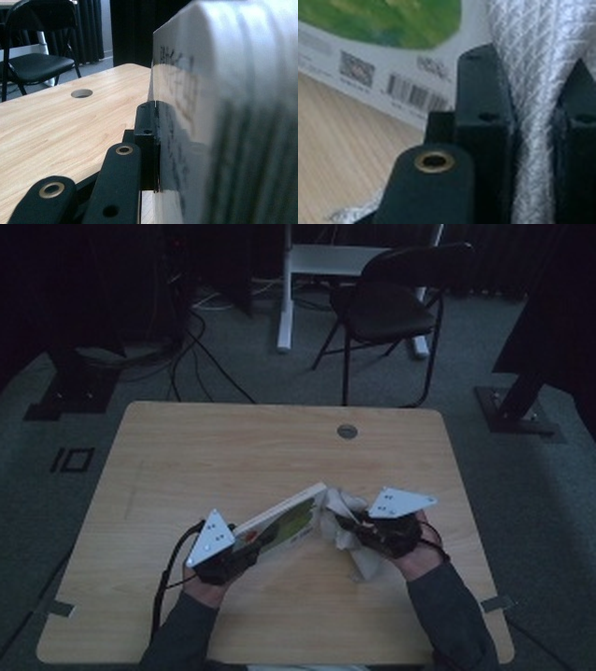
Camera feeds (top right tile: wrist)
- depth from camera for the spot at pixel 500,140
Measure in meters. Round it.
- About 0.08 meters
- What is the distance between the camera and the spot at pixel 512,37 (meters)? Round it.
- About 0.09 meters
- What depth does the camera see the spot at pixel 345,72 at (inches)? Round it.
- About 8 inches
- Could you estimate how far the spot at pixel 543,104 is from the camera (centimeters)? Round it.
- About 8 centimeters
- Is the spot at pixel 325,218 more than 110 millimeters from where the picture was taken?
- Yes
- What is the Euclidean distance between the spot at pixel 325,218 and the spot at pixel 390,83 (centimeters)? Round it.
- About 9 centimeters
